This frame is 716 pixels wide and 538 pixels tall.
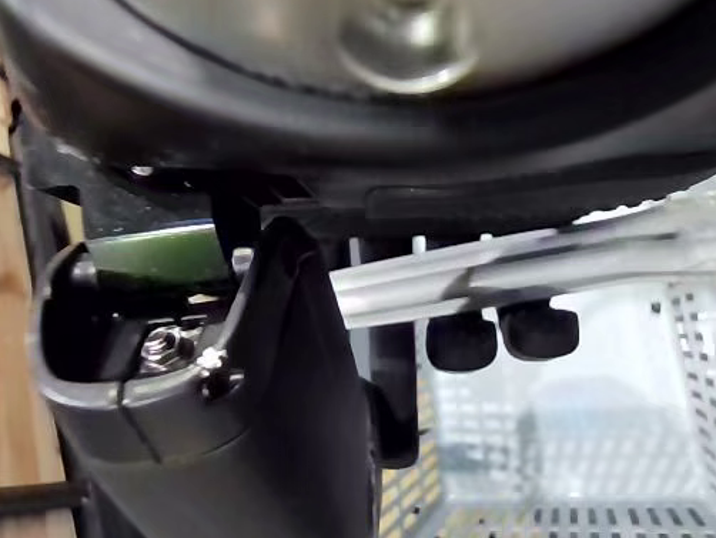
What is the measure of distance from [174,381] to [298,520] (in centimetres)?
3.0

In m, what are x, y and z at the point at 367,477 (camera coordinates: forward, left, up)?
(0.076, -0.002, -0.038)

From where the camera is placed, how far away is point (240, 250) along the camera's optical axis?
0.200 ft

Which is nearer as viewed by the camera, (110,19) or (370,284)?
(110,19)

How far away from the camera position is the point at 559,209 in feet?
0.243

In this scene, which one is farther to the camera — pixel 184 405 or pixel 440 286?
pixel 440 286

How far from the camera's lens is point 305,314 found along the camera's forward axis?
0.201 feet

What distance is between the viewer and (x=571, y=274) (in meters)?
0.090

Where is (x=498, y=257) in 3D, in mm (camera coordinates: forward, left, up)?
(96, -32, 2)

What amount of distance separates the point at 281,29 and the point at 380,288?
2.54 inches

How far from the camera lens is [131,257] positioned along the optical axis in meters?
0.057

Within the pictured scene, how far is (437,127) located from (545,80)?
0.013m

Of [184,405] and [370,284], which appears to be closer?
[184,405]

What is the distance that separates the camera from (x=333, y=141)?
1.99 inches

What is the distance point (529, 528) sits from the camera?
27.0cm

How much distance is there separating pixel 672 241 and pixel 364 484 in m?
0.079

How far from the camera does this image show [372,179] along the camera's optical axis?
0.058 meters

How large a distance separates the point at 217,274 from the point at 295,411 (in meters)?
0.021

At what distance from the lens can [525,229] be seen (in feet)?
0.295

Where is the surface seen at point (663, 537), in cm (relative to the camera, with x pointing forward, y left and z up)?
(23.5, -17.9, -15.7)

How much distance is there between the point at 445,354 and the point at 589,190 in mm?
74
